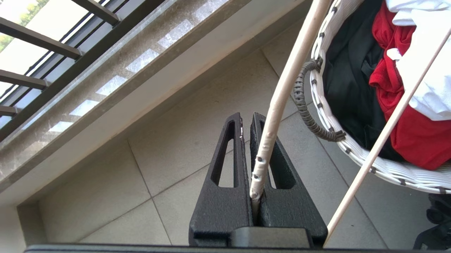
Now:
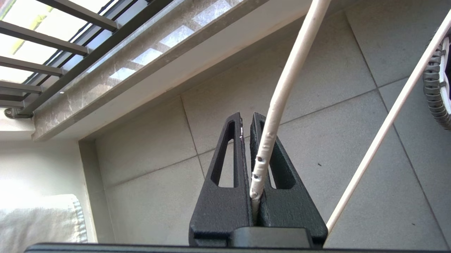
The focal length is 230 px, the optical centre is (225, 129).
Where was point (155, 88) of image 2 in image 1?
[97, 137]
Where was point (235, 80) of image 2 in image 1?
[177, 118]
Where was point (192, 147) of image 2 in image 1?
[145, 190]
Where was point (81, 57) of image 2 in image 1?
[10, 117]
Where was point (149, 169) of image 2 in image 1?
[103, 222]
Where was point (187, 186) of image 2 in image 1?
[145, 232]
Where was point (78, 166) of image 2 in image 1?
[17, 235]
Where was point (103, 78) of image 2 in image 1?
[37, 135]
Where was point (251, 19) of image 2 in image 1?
[178, 65]
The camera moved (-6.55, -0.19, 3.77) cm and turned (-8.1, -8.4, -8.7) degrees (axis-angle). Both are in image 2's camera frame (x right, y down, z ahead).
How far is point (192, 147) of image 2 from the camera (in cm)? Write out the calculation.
Match in image 1: (145, 190)
Lens distortion: small
With the camera's turn undone = (145, 190) rotated by (8.1, 8.4, 8.7) degrees = (177, 145)
Disparity in x = 177 - 192 = -15 px
Pixels from centre = 177 - 225 = -48 px
Depth = (focal length · move right - pixels from centre · move ahead) / disparity = (230 · (-6.55) - (-48) · 3.77) / (-15) = (-1506.5 - (-180.96)) / (-15) = -1325.54 / (-15) = 88.4 cm
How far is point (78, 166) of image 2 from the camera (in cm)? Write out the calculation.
Match in image 1: (17, 235)
Lens distortion: small
With the camera's turn undone = (17, 235) rotated by (8.1, 8.4, 8.7) degrees = (69, 164)
Disparity in x = 69 - 78 = -9 px, too small to triangulate
Depth ≈ 104.8 cm
